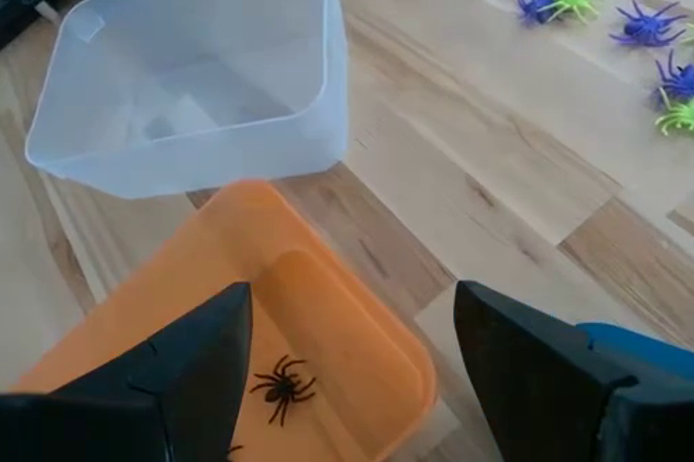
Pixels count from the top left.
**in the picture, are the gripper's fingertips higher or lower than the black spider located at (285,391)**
Higher.

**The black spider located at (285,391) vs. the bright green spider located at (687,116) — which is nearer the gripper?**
The black spider.

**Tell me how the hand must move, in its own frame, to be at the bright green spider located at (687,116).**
0.169 m right, 0.028 m up and 0.125 m forward.

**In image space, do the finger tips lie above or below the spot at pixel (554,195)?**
Below.

